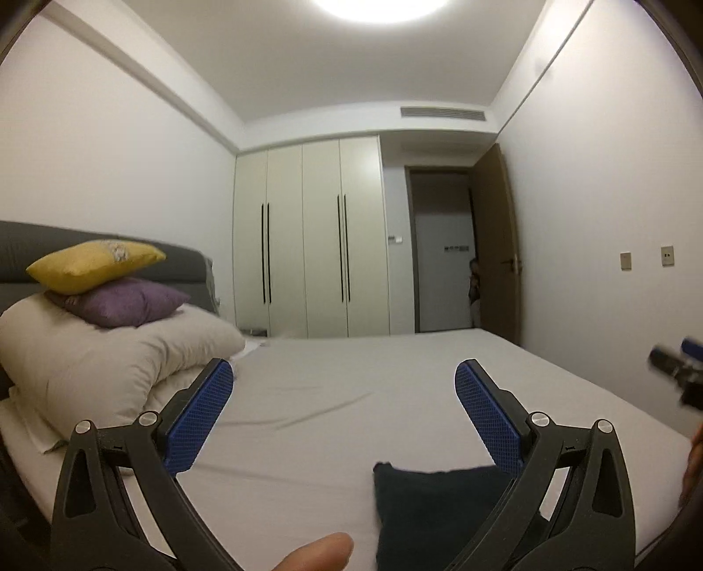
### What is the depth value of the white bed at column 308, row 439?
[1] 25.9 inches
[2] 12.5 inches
[1]

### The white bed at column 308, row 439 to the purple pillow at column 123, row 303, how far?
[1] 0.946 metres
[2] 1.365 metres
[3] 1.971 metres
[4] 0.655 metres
[4]

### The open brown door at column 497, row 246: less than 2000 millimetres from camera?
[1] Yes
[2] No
[2]

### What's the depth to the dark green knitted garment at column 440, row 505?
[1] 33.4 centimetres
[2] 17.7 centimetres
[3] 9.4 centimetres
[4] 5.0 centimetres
[1]

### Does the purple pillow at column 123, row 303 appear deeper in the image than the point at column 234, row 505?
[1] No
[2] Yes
[2]

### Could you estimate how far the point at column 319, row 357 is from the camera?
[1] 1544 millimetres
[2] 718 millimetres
[1]

